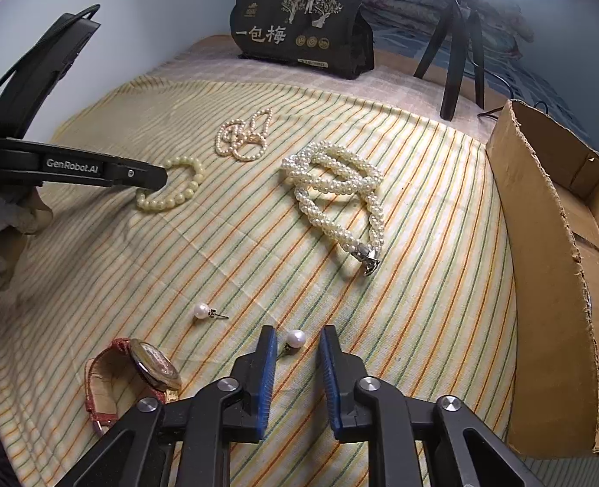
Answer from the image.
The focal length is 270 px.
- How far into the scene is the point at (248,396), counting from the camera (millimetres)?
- approximately 68 mm
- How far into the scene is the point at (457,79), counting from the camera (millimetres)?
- approximately 223 mm
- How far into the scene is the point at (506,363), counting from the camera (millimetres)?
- approximately 100 mm
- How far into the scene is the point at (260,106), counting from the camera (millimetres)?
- approximately 244 mm
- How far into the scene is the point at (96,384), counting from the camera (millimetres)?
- approximately 94 mm
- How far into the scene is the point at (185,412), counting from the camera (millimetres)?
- approximately 59 mm
